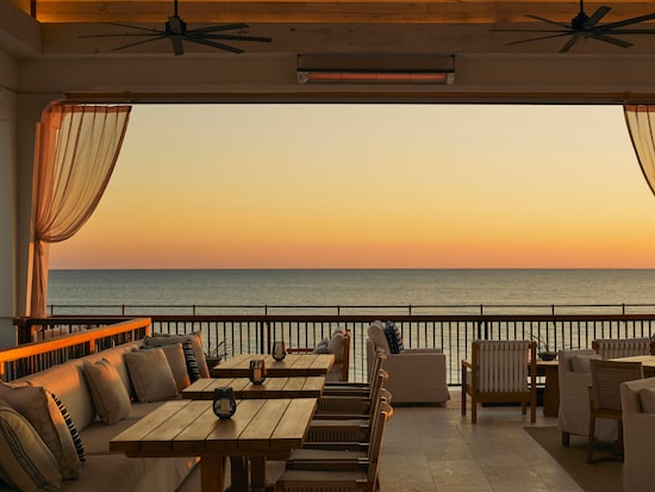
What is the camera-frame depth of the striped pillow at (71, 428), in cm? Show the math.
Opposite edges: (54, 393), (84, 462)
Actual span across the view ≈ 38.6 cm
Span in pixels = √((84 − 54)² + (462 − 393)²) = 75 px
Focal length ≈ 920 px
Depth = focal length × actual span ÷ span in pixels = 920 × 38.6 ÷ 75 = 473.5 cm
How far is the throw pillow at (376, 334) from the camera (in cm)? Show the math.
Opposite edges: (378, 320), (387, 353)
Actual span across the view ≈ 35.3 cm
Span in pixels = √((387 − 378)² + (353 − 320)²) = 34 px
Depth = focal length × actual span ÷ span in pixels = 920 × 35.3 ÷ 34 = 955.2 cm
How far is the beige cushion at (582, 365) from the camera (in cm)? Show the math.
Opposite edges: (572, 356), (596, 356)
Actual span across the view ≈ 20.2 cm
Span in pixels = 596 − 572 = 24 px
Depth = focal length × actual span ÷ span in pixels = 920 × 20.2 ÷ 24 = 774.3 cm
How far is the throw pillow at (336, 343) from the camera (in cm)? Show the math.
Opposite edges: (343, 327), (335, 358)
Actual span across the view ≈ 30.9 cm
Span in pixels = √((343 − 335)² + (358 − 327)²) = 32 px
Depth = focal length × actual span ÷ span in pixels = 920 × 30.9 ÷ 32 = 888.4 cm
